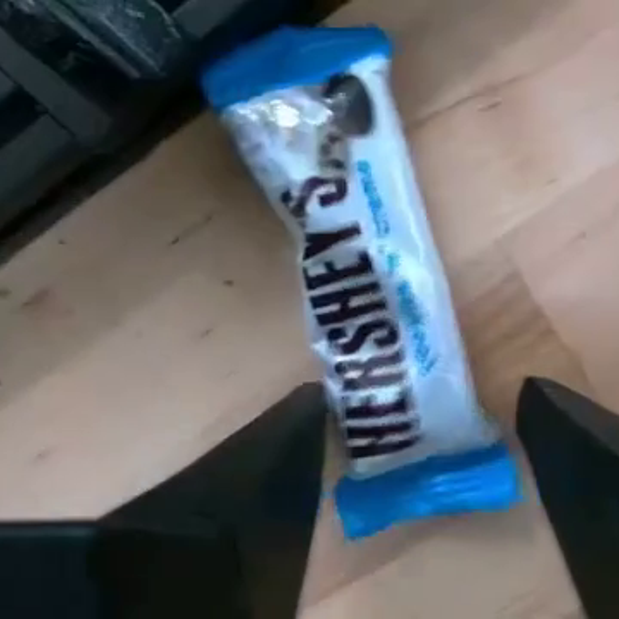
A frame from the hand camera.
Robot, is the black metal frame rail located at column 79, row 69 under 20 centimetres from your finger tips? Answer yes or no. yes
